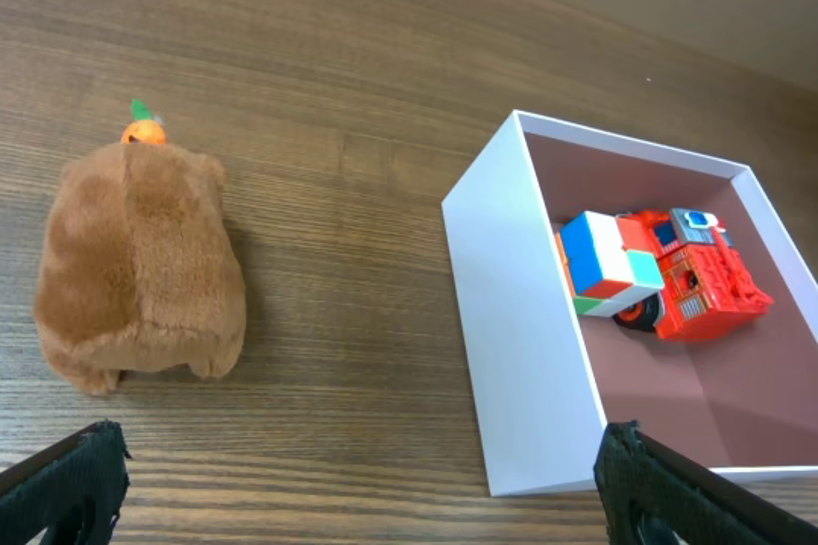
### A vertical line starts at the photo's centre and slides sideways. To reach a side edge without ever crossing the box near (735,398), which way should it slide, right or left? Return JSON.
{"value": "left"}

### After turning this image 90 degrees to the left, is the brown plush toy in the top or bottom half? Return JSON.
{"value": "bottom"}

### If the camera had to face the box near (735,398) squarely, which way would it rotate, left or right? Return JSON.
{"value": "right"}

